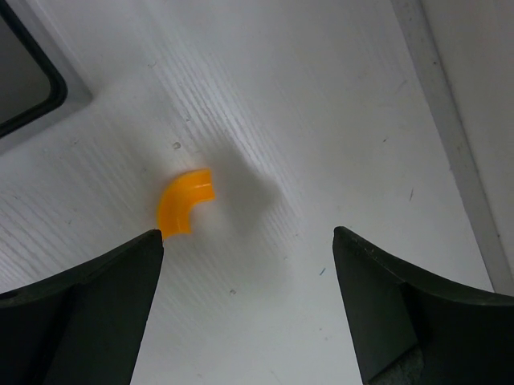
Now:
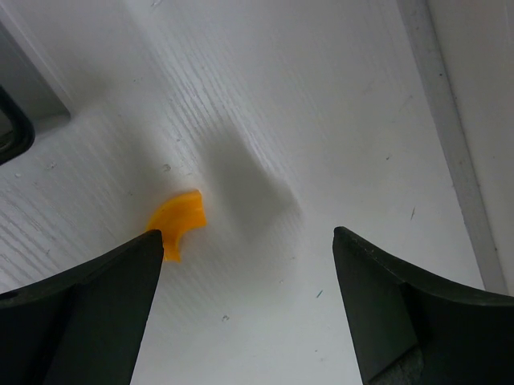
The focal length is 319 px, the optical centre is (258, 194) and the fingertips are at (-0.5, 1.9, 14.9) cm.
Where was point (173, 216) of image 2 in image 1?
[183, 191]
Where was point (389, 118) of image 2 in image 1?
[384, 102]
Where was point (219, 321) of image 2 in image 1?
[227, 295]
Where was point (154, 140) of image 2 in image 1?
[166, 120]
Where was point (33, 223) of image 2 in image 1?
[57, 194]
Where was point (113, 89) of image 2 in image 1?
[130, 72]
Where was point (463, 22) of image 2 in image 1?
[454, 13]
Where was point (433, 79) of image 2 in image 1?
[427, 66]
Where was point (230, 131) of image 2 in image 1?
[234, 115]
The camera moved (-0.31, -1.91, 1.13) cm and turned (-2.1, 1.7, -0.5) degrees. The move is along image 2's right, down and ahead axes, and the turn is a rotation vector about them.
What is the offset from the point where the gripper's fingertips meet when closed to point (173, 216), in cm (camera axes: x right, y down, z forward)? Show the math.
In image 1: (183, 191)
Lens distortion: small
With the camera's turn undone = (183, 191) rotated by (2.1, -1.7, 0.5) degrees = (173, 179)
Parallax in y = 179 - 216 = -37 px
Pixels from centre = 179 - 194 = -15 px
Depth = (focal length × move down - pixels from centre × move ahead) / parallax = (319 × (-1.91) - (-15) × 1.13) / (-37) = (-609.29 - (-16.95)) / (-37) = -592.34 / (-37) = 16.0 cm
Right of the camera = (x - centre x) × depth / focal length = (173 - 258) × 16.0 / 319 = -4.3 cm
Down from the camera = (y - centre y) × depth / focal length = (216 - 194) × 16.0 / 319 = 1.1 cm
Offset = (right, down, depth) - fingertips = (-4.3, 1.1, 16.0) - (-0.5, 1.9, 14.9) = (-3.8, -0.8, 1.1) cm
Between the fingers? maybe
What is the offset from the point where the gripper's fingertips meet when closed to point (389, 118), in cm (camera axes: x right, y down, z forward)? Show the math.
In image 1: (384, 102)
Lens distortion: small
With the camera's turn undone = (384, 102) rotated by (2.1, -1.7, 0.5) degrees = (375, 91)
Parallax in y = 91 - 118 = -27 px
Pixels from centre = 91 - 194 = -103 px
Depth = (focal length × move down - pixels from centre × move ahead) / parallax = (319 × (-1.91) - (-103) × 1.13) / (-27) = (-609.29 - (-116.39)) / (-27) = -492.9 / (-27) = 18.3 cm
Right of the camera = (x - centre x) × depth / focal length = (389 - 258) × 18.3 / 319 = 7.5 cm
Down from the camera = (y - centre y) × depth / focal length = (118 - 194) × 18.3 / 319 = -4.4 cm
Offset = (right, down, depth) - fingertips = (7.5, -4.4, 18.3) - (-0.5, 1.9, 14.9) = (8.0, -6.3, 3.4) cm
Between the fingers? no
